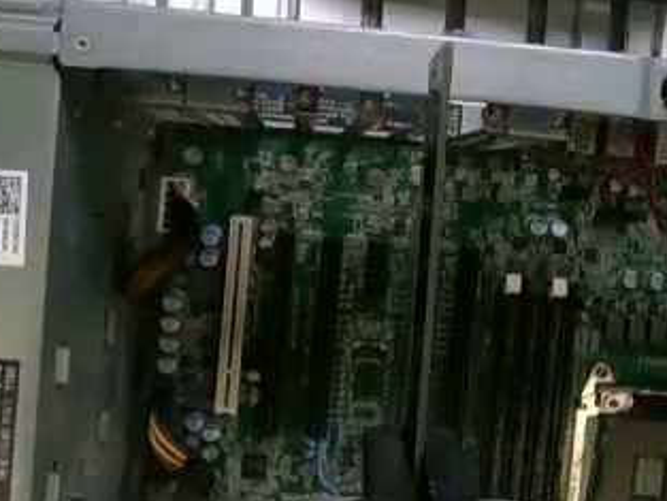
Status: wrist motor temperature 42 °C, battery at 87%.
1. The surface at [408, 231] closer than 52 cm to the lens? Reply YES or NO.
YES
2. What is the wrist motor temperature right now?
42 °C
3. How far is the surface at [405, 5] from me, looking through this camera in cm?
About 39.2 cm from the camera.
4. What's the z-distance of the spot seen at [344, 288] from the camera in cm?
I'd say 37.9 cm.
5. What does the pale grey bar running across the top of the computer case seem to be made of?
Painted or bare metal
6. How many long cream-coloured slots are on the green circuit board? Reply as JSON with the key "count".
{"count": 1}
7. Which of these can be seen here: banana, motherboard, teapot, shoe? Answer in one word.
Motherboard
